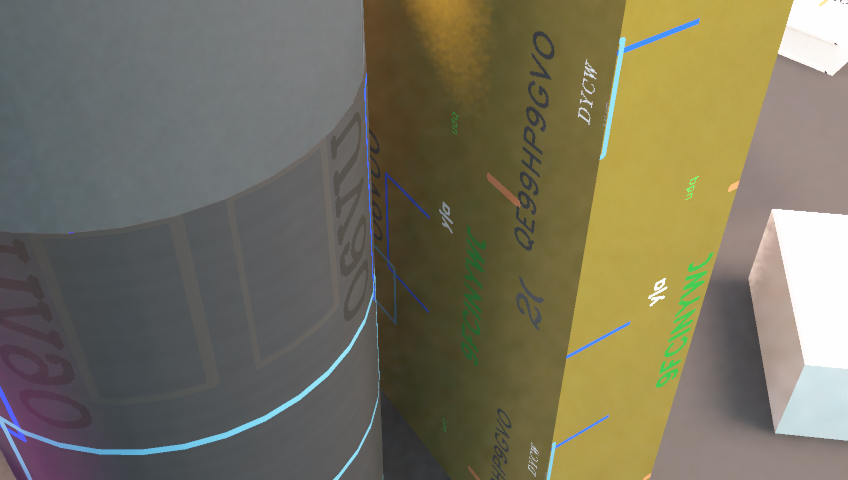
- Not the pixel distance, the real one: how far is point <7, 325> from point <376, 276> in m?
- 0.13m
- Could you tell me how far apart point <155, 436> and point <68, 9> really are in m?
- 0.07m
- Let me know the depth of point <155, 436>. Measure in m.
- 0.15m
